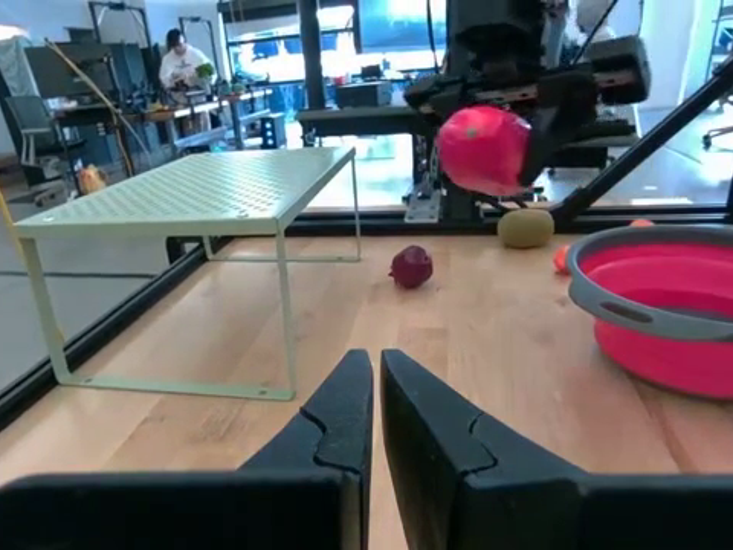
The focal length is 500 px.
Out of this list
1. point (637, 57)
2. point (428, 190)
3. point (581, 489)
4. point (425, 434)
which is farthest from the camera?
point (428, 190)

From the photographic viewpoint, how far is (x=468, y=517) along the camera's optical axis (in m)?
0.058

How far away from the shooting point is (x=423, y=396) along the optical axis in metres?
0.082

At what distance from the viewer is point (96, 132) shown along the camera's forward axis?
3.740 m

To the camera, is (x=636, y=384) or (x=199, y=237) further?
(x=199, y=237)

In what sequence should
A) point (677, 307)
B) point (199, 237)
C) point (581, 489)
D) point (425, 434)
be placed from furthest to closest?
point (199, 237) > point (677, 307) > point (425, 434) > point (581, 489)

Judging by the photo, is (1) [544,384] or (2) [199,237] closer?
(1) [544,384]

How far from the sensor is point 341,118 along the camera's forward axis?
1229mm

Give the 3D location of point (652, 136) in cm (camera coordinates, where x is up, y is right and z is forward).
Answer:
(17.6, 36.4, 66.2)

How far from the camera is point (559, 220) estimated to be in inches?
28.19

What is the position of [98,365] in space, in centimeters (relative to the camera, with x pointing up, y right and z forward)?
(-8.8, -25.8, 45.4)

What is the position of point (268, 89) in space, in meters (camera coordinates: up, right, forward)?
(1.539, -0.822, 4.056)

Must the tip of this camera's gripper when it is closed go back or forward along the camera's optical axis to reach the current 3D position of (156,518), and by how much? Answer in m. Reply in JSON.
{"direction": "back", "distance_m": 0.075}

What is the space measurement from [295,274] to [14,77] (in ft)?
14.011

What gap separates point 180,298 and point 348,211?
0.336 m

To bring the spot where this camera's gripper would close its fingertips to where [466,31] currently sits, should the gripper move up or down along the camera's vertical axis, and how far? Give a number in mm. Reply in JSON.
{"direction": "up", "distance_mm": 203}

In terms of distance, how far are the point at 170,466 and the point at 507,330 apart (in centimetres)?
31.6

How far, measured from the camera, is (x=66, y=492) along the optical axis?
3.3cm

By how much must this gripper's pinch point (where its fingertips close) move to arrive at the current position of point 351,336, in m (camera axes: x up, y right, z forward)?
(-0.040, -0.016, 0.374)

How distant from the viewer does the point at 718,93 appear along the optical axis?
2.077 ft

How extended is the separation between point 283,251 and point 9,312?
2.867 m

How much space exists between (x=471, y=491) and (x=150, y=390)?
16.21 inches

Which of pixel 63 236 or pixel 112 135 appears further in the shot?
pixel 112 135

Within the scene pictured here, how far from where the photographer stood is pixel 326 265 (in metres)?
0.661

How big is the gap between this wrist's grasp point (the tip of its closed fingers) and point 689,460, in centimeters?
30.2

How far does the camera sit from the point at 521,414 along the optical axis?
365mm

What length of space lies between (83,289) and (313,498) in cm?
309.3
